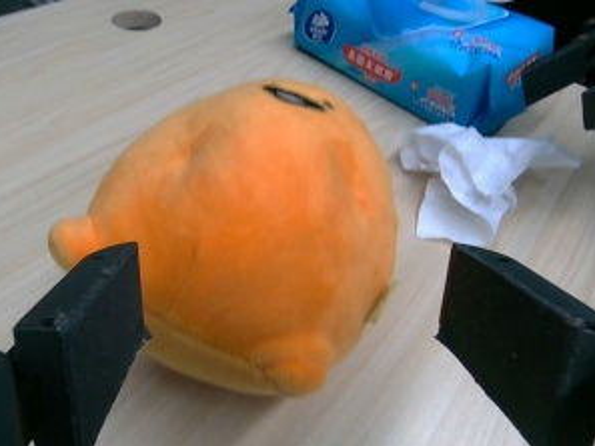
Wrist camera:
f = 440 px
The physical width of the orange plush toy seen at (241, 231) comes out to 123 mm.
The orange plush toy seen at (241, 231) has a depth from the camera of 135 mm.
